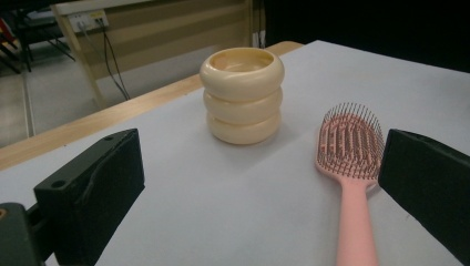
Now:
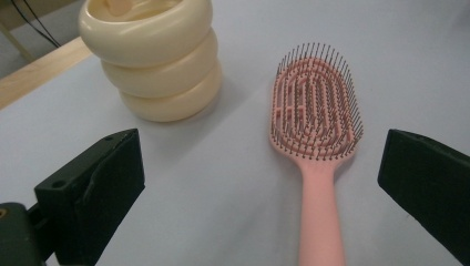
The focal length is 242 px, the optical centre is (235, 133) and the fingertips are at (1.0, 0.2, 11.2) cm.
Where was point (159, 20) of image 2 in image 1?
[249, 74]
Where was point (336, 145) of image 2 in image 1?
[367, 171]
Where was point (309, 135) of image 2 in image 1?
[347, 163]
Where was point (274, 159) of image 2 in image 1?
[318, 178]
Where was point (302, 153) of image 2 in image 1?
[341, 172]
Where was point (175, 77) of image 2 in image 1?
[252, 111]
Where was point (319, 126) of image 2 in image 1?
[355, 158]
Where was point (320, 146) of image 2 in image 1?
[356, 170]
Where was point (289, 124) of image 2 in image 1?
[332, 155]
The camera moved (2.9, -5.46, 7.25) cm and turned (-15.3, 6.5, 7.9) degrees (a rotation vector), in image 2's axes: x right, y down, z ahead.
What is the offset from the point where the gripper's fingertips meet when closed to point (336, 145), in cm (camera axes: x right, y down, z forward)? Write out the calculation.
In image 1: (367, 171)
Lens distortion: small
Corrected for the turn = (367, 171) rotated by (15.3, -6.5, -7.9) degrees = (333, 90)
Parallax in y = 90 - 145 = -55 px
Pixels from centre = 90 - 133 = -43 px
Depth = (focal length · move down - pixels from centre · move ahead) / parallax = (242 · (-5.46) - (-43) · 7.25) / (-55) = (-1321.32 - (-311.75)) / (-55) = -1009.57 / (-55) = 18.4 cm
Right of the camera = (x - centre x) · depth / focal length = (336 - 235) · 18.4 / 242 = 7.7 cm
Down from the camera = (y - centre y) · depth / focal length = (145 - 133) · 18.4 / 242 = 0.9 cm
Offset = (right, down, depth) - fingertips = (7.7, 0.9, 18.4) - (1.0, 0.2, 11.2) = (6.7, 0.7, 7.2) cm
Between the fingers? no
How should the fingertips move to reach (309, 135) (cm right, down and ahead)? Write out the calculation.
In image 1: (347, 163)
Lens distortion: small
Corrected for the turn = (347, 163) rotated by (15.3, -6.5, -7.9) degrees = (315, 85)
Parallax in y = 85 - 135 = -50 px
Pixels from centre = 85 - 133 = -48 px
Depth = (focal length · move down - pixels from centre · move ahead) / parallax = (242 · (-5.46) - (-48) · 7.25) / (-50) = (-1321.32 - (-348)) / (-50) = -973.32 / (-50) = 19.5 cm
Right of the camera = (x - centre x) · depth / focal length = (309 - 235) · 19.5 / 242 = 6.0 cm
Down from the camera = (y - centre y) · depth / focal length = (135 - 133) · 19.5 / 242 = 0.2 cm
Offset = (right, down, depth) - fingertips = (6.0, 0.2, 19.5) - (1.0, 0.2, 11.2) = (5.0, 0.0, 8.3) cm
Between the fingers? no
